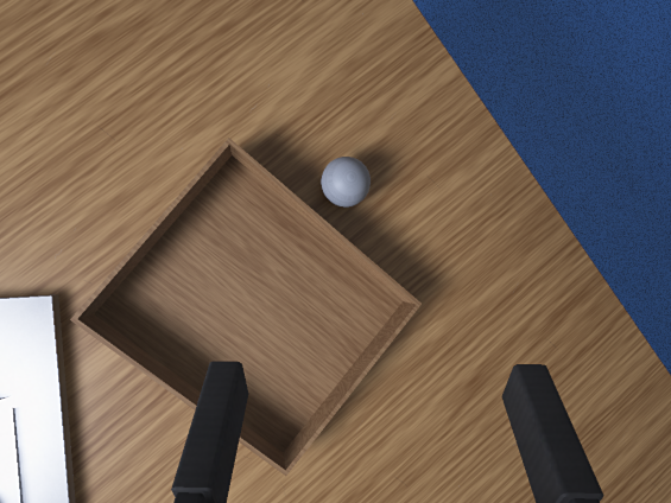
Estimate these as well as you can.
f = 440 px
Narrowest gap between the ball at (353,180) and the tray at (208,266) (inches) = 0.7 inches
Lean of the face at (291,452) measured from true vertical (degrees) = 2°
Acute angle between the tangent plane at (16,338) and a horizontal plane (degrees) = 0°
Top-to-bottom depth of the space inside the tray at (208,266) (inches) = 1.3 inches
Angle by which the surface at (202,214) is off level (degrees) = 0°
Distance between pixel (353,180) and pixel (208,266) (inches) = 5.2 inches
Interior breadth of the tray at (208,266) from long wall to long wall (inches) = 6.4 inches
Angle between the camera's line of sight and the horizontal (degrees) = 79°
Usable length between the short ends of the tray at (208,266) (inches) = 7.3 inches
